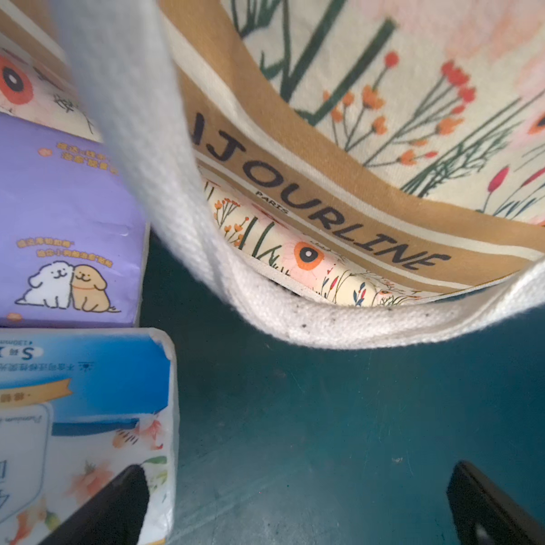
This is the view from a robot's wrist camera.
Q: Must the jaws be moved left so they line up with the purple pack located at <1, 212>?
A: Yes.
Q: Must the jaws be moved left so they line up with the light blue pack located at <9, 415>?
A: Yes.
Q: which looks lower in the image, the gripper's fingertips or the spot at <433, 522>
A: The spot at <433, 522>.
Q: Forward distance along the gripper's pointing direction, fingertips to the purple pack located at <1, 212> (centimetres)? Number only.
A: 7.0
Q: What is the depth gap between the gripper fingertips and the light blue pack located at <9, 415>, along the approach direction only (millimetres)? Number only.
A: 17
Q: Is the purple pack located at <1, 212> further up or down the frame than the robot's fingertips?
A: Up.
